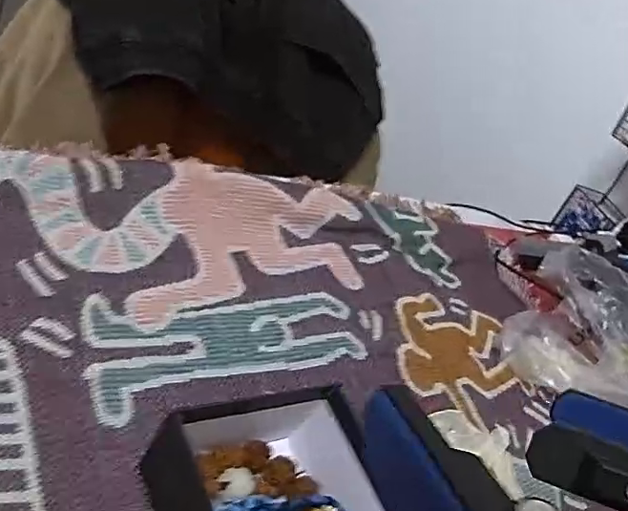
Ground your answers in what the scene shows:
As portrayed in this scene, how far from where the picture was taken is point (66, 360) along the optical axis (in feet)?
1.03

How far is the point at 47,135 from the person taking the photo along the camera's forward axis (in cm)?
55.0

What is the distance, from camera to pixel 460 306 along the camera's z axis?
0.59 meters

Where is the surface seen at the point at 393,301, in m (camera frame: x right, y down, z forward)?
(0.074, 0.041, 0.534)

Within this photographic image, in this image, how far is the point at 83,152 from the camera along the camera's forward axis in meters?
0.43

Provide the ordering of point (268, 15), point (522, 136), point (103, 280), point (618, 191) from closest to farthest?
point (103, 280) → point (268, 15) → point (618, 191) → point (522, 136)

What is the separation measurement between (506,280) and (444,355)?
220 millimetres

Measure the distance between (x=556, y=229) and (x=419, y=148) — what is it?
0.50 meters

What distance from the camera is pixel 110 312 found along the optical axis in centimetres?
35.9

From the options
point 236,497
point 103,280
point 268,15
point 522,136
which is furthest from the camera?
point 522,136

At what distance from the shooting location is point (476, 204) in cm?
123.2

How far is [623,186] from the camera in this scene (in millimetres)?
963

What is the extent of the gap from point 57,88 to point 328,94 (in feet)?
1.12

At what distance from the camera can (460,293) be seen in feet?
2.01

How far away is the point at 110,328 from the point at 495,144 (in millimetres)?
1024

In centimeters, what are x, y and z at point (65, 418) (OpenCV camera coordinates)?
(-12.9, 9.0, 28.6)

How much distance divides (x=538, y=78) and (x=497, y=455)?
34.63 inches

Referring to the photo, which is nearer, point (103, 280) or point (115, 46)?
point (103, 280)

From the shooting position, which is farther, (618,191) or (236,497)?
(618,191)

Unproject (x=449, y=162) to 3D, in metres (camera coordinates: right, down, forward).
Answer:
(0.308, -0.198, 1.285)

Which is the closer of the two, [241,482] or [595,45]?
[241,482]

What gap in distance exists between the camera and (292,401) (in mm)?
317

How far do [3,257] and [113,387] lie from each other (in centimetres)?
11.8
